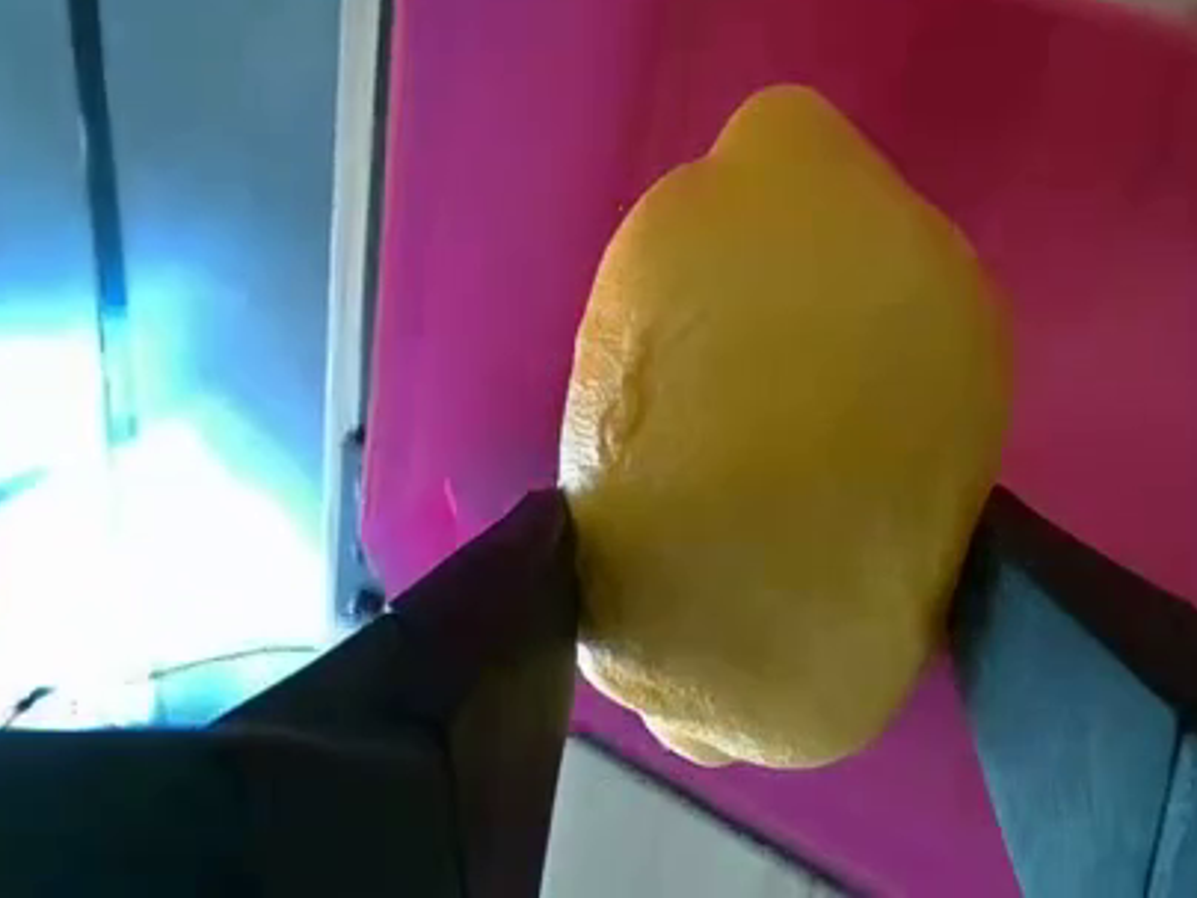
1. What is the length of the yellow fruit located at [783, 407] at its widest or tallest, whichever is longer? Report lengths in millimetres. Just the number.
64
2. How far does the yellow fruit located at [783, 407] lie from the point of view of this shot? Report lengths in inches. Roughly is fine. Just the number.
3
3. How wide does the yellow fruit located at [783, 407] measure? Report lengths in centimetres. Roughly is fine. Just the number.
4
